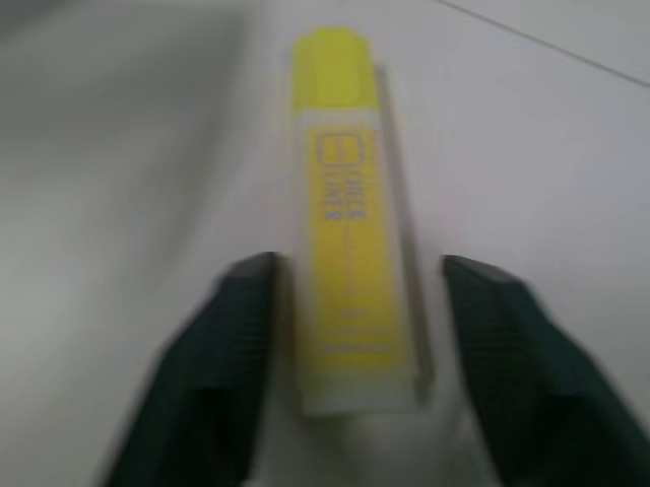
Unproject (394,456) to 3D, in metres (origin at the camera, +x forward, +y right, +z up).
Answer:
(0.086, 0.016, -0.046)

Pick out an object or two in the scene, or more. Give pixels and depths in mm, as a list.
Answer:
- highlighter [349, 233]: 95 mm

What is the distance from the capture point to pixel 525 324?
2.68 inches

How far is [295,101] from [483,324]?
0.078 metres

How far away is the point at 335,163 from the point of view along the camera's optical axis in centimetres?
10.5

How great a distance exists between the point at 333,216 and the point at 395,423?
0.162 feet

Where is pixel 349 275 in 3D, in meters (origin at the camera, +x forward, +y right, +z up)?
(0.090, 0.007, -0.007)

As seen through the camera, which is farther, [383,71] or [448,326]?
[383,71]

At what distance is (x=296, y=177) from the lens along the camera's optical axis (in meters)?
0.105

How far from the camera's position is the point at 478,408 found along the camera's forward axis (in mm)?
77

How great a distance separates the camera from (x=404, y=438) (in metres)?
0.088

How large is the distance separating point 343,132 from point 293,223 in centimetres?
2.9

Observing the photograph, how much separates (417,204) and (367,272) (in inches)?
1.22

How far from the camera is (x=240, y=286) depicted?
80 millimetres

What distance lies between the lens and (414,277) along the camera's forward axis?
0.342ft

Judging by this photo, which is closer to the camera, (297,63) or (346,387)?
(346,387)

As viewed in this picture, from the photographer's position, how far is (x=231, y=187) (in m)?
0.113
